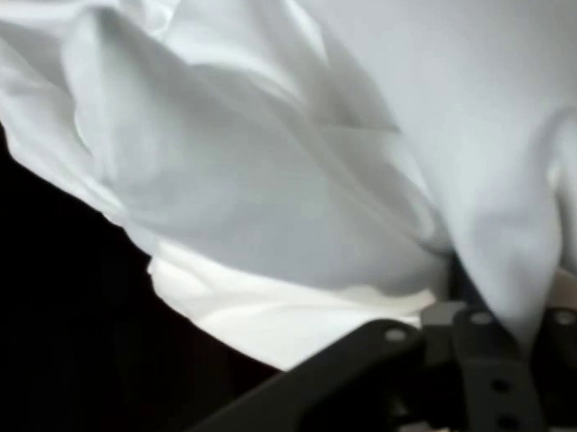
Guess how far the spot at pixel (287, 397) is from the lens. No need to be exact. 4 inches.
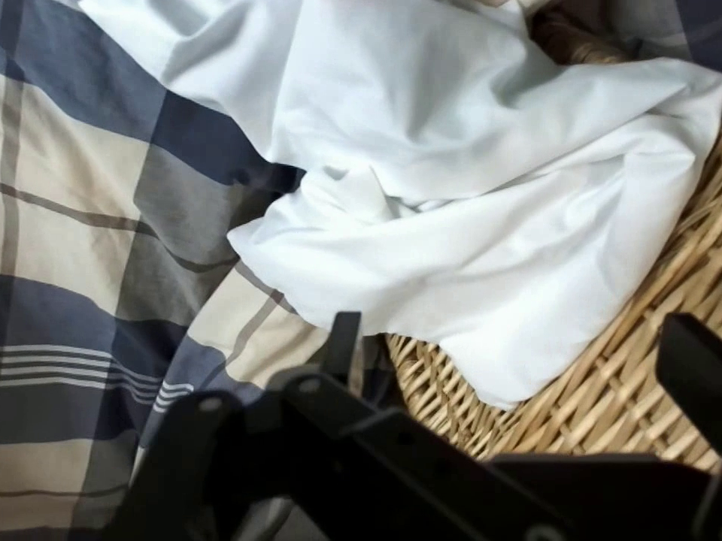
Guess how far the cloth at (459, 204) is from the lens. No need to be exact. 11 inches.
